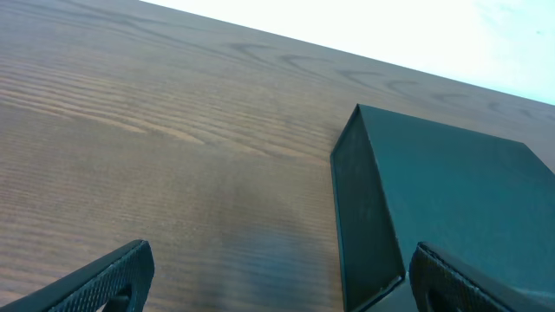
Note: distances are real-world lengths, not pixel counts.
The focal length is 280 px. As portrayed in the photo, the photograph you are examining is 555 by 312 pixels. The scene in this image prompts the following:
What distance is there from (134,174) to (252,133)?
0.455ft

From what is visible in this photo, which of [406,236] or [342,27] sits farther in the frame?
[342,27]

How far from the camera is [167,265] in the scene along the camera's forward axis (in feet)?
0.704

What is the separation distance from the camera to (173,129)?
315 millimetres

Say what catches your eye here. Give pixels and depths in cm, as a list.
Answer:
- container (451,199): 21.4 cm

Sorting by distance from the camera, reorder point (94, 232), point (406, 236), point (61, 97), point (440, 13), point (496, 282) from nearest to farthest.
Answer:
point (496, 282)
point (406, 236)
point (94, 232)
point (61, 97)
point (440, 13)

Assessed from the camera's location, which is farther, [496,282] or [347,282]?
[347,282]

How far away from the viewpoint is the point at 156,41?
439 millimetres

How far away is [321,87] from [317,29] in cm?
18.5

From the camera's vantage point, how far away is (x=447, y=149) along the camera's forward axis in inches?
10.34

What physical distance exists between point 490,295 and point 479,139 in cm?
29.0

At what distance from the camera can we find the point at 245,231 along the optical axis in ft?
0.820

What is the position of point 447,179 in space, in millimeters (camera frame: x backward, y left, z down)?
(-230, -138, 19)

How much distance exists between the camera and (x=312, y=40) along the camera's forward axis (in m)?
0.589

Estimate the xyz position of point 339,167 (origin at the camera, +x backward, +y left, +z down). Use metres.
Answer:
(-0.304, -0.064, 0.012)

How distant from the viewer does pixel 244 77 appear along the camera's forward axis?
1.398ft

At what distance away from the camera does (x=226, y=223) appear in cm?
25.1
